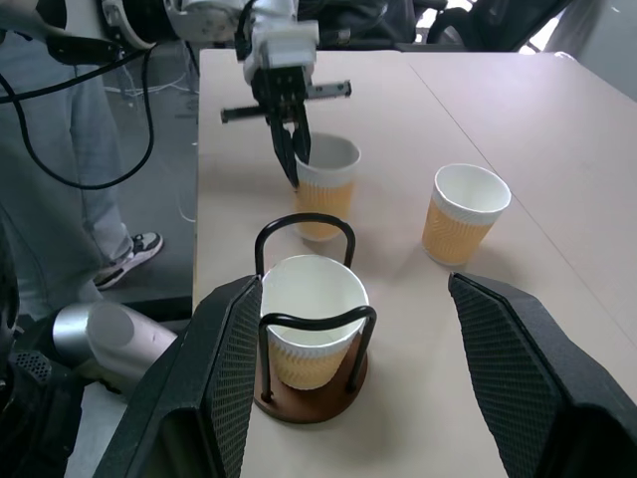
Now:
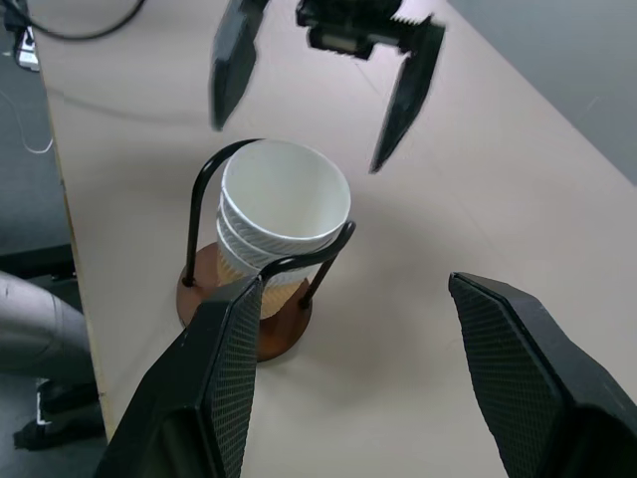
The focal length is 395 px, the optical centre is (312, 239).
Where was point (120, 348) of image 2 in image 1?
hidden
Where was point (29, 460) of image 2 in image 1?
out of view
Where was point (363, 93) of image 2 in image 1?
[471, 160]
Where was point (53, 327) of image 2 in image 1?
hidden
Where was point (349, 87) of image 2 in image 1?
[456, 155]
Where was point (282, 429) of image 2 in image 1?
out of view
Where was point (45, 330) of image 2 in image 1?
hidden
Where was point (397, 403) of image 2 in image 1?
out of view
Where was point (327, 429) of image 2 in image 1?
out of view
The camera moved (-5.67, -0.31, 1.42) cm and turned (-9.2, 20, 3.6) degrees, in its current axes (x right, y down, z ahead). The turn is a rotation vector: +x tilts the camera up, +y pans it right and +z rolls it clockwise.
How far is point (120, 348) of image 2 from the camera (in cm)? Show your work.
In image 1: hidden, so can't triangulate
Estimated depth ≈ 26.8 cm
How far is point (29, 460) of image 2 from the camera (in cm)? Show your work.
In image 1: out of view, so can't triangulate
Estimated depth ≈ 80.2 cm
